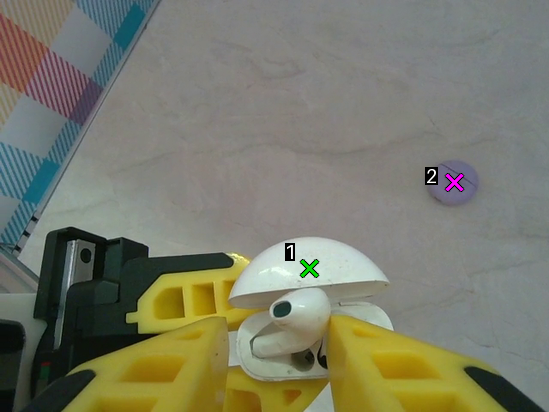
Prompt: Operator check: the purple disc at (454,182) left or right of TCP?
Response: right

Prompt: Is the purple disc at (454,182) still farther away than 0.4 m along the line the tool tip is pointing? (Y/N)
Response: N

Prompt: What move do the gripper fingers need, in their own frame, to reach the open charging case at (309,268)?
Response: right 0.009 m / up 0.016 m / forward 0.008 m

